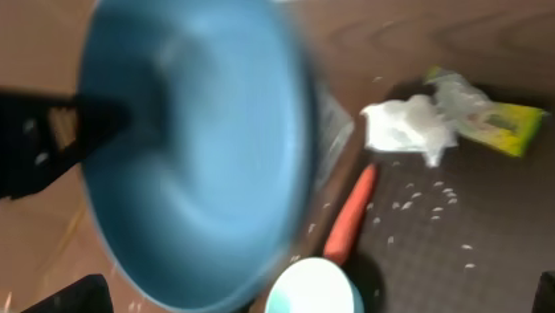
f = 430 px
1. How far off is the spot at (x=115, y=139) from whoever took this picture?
About 31.8 cm.
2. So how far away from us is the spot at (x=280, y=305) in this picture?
About 51.4 cm.
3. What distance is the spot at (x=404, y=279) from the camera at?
About 46.5 cm.
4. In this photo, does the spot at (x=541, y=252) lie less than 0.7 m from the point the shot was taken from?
Yes.
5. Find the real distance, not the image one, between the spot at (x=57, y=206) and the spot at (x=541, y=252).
About 95.3 cm.
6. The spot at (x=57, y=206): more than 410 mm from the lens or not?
Yes.
